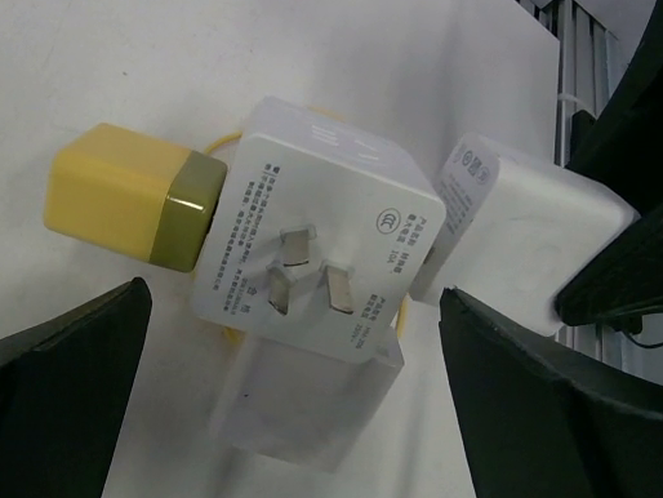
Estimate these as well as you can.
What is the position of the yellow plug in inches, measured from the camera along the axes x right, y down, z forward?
(-1.9, -0.4, 5.2)
